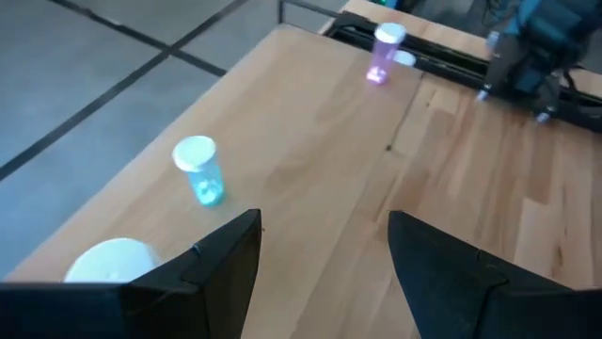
depth excess of point (506, 137) over point (464, 213): 82 mm.
depth excess of point (383, 56) over point (141, 213): 81 mm.
depth excess of point (49, 226) over point (307, 282): 1036 mm.
